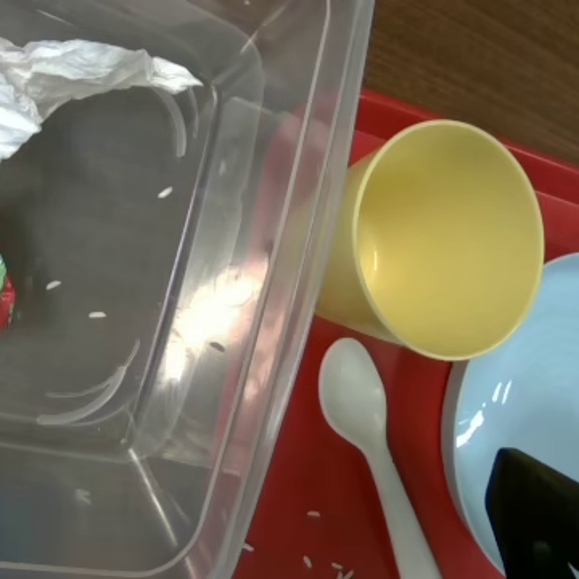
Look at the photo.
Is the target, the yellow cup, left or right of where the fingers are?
In the photo, the yellow cup is found to the right of the gripper.
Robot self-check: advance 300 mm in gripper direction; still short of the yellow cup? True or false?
false
